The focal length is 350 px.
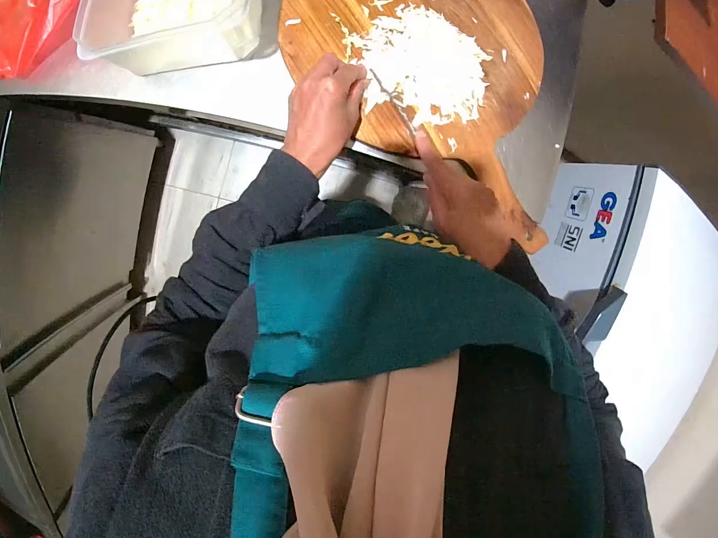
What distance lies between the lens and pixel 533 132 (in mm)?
390

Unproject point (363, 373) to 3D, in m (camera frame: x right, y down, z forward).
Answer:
(0.002, 0.051, 0.168)

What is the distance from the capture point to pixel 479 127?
0.363m

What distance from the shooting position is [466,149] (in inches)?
14.52

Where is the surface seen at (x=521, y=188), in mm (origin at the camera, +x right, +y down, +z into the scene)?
(204, -103, 405)

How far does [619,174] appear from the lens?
509 mm

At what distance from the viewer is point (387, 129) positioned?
355 millimetres

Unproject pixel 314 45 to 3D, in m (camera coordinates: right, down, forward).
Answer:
(-0.046, -0.243, 0.325)

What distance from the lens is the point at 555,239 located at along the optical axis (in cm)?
67.3

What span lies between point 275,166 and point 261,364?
19.9 centimetres

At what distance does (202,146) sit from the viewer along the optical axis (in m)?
1.137

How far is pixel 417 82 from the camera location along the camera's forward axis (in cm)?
34.2

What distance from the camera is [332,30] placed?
0.322m
